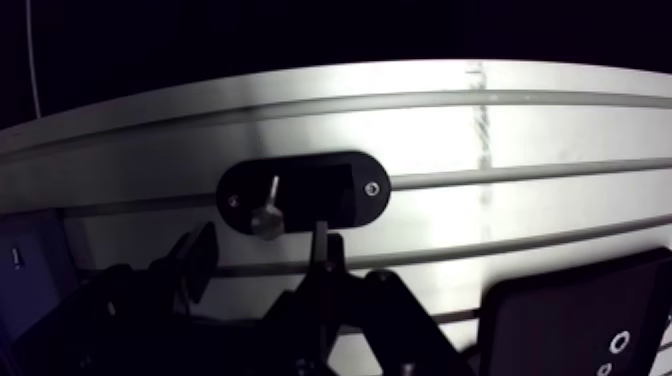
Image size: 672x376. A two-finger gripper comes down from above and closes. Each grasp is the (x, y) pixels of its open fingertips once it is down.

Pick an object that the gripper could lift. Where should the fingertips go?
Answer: [[245, 208], [307, 210]]

